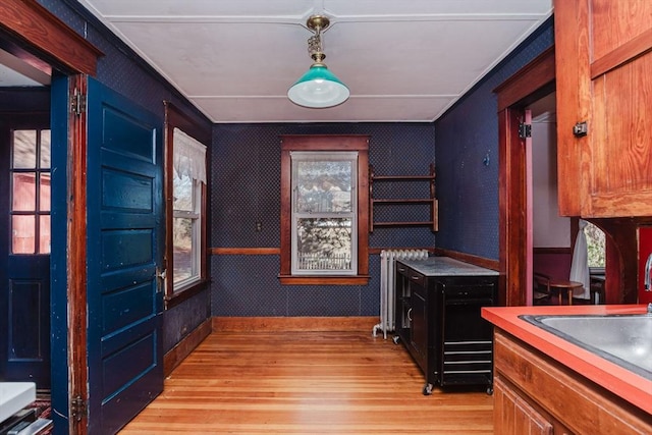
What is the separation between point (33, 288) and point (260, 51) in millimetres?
2631

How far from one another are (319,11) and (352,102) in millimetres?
1644

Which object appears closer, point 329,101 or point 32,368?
point 329,101

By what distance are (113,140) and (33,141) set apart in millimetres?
1319

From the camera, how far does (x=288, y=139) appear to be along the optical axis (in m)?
4.37

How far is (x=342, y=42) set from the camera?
2.42 meters

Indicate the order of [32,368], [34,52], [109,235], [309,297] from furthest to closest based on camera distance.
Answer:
[309,297], [32,368], [109,235], [34,52]

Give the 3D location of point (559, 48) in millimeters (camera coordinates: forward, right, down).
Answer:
(1615, 1059, -766)

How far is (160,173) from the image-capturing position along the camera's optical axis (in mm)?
2824

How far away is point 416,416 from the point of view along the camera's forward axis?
2496mm

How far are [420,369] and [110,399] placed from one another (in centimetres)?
244

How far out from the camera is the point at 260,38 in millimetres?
2379

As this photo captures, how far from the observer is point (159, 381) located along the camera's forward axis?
2.81 m

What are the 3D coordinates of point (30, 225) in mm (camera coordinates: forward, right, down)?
(2936, -2437, 67)

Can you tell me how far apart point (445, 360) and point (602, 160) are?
1.93 metres

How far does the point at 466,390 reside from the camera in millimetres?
2879

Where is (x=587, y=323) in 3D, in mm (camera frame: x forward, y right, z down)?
(1488, 1091, 442)

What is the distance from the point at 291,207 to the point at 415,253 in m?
1.57

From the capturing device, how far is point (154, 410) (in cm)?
259

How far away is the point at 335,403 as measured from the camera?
2.65 meters

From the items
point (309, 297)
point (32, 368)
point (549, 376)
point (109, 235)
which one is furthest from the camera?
point (309, 297)

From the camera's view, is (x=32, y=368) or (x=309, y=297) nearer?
(x=32, y=368)

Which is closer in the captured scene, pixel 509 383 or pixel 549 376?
pixel 549 376
